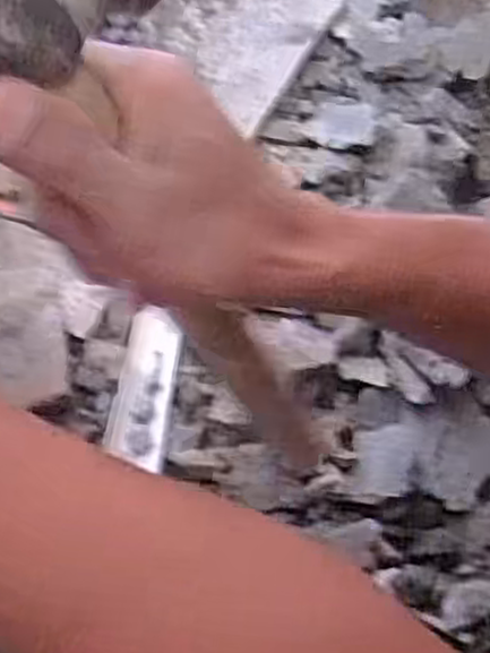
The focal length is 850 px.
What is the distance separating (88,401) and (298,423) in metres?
0.139

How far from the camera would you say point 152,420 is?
1.817 feet

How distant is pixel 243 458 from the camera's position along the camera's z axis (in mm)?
537

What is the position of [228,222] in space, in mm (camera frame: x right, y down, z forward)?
(-5, -33, 267)

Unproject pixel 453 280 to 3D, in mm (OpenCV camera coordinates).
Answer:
(79, -17, 317)

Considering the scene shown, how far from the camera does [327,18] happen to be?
616 mm

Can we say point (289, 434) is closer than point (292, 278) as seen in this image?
No

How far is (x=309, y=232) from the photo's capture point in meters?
0.289

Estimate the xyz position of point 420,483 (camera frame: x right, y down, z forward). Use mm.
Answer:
(107, 94, 524)

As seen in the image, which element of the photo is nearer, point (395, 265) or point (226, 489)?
point (395, 265)

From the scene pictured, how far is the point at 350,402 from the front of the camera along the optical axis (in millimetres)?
537

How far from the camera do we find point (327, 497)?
522 millimetres

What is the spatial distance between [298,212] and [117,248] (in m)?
0.066

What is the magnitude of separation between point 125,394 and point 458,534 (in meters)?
0.227

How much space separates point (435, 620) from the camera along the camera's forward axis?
524 mm

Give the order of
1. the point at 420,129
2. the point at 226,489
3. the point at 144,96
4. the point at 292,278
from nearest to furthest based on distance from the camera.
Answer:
the point at 144,96
the point at 292,278
the point at 226,489
the point at 420,129

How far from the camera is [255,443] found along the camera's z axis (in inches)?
21.18

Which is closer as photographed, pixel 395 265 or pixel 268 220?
pixel 268 220

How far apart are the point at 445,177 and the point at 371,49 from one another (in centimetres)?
11.3

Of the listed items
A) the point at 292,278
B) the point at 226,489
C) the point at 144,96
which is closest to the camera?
the point at 144,96

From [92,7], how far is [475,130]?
1.518ft

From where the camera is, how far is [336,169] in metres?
0.573

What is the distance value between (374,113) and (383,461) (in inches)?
9.24
